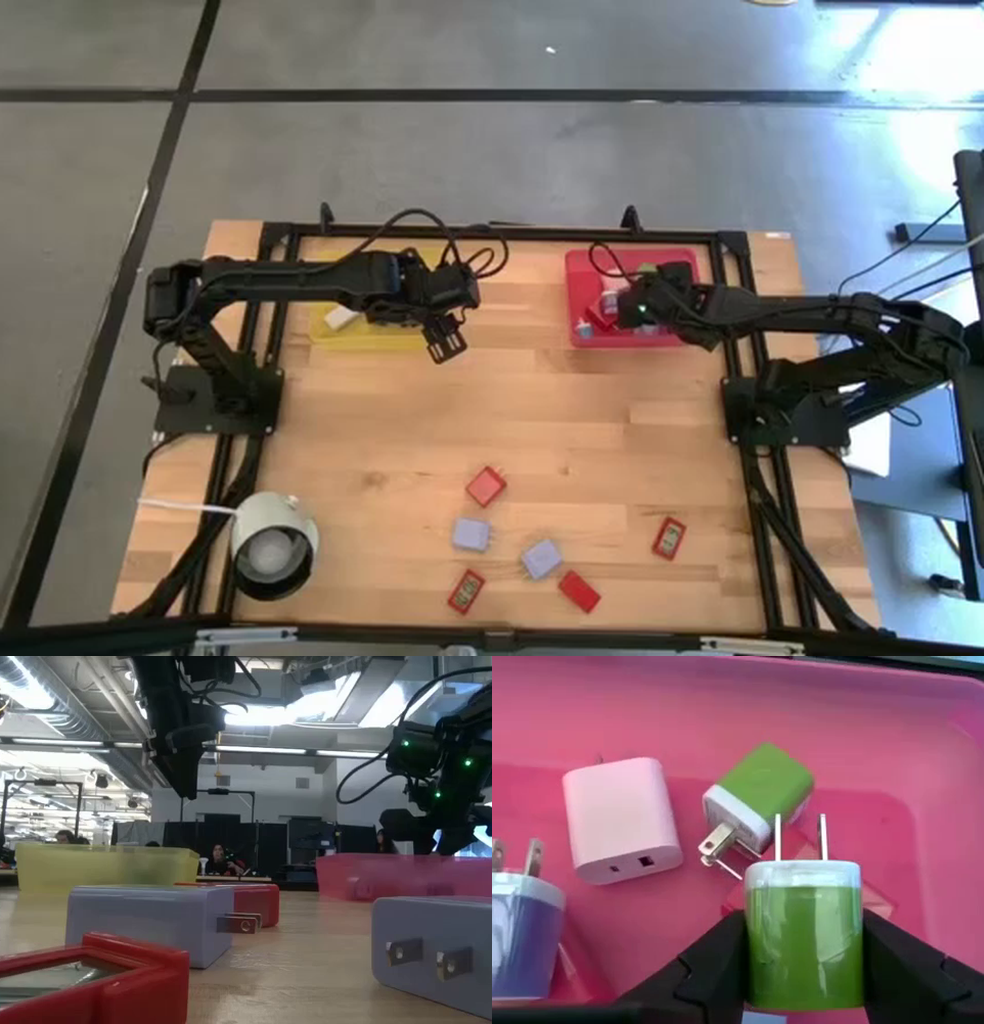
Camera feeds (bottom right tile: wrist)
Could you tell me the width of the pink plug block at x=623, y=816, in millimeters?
approximately 41 millimeters

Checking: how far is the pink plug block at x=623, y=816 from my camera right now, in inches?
approximately 6.0 inches

